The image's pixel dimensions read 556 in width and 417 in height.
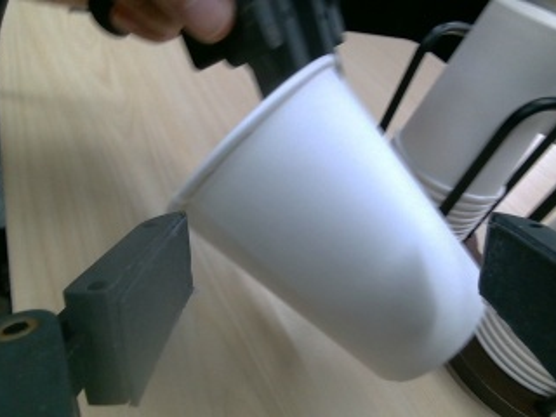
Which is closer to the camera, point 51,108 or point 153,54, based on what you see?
point 51,108

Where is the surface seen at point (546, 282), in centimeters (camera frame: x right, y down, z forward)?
(5.1, 1.4, 6.8)

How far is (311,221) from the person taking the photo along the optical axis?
104 mm

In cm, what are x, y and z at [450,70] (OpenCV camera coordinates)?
(9.3, -7.5, 19.7)

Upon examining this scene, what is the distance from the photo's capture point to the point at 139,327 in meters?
0.070

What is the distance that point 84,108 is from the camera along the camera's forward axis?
0.277 m

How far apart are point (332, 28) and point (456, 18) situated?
1298 mm

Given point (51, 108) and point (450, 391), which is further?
point (51, 108)

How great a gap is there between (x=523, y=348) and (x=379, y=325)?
5.05 inches

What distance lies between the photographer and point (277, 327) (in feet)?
0.627

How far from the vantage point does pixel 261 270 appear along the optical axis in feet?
0.377

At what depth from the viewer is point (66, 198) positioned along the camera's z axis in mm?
216

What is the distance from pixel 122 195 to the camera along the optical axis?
228 millimetres

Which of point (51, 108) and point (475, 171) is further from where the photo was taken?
point (51, 108)

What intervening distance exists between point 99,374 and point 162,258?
0.024 meters

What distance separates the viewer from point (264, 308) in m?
0.198

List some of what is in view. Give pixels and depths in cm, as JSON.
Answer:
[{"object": "cup", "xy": [327, 228], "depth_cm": 10.4}]

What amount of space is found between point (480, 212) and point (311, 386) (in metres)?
0.138
